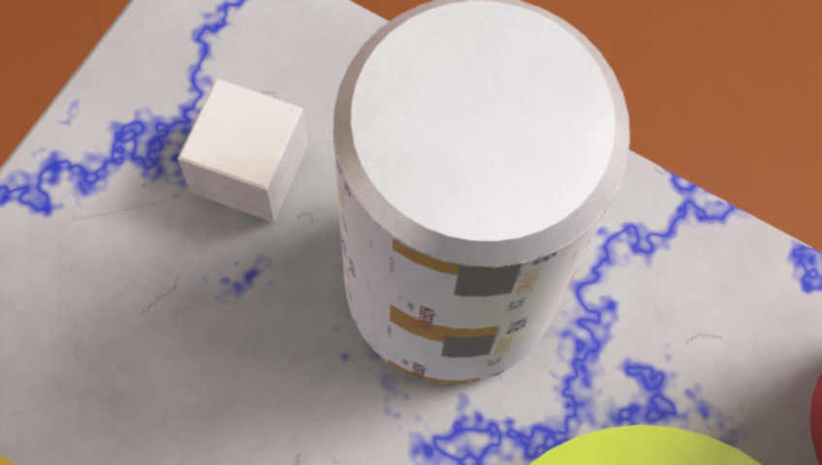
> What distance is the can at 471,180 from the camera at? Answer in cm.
25.9 centimetres.
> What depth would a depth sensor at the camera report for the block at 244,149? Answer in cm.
36.1 centimetres.
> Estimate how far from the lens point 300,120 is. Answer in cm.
36.9 centimetres.
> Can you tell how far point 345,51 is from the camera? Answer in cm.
40.6 centimetres.
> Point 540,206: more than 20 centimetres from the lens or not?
Yes.
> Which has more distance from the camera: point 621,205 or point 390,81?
Point 621,205.
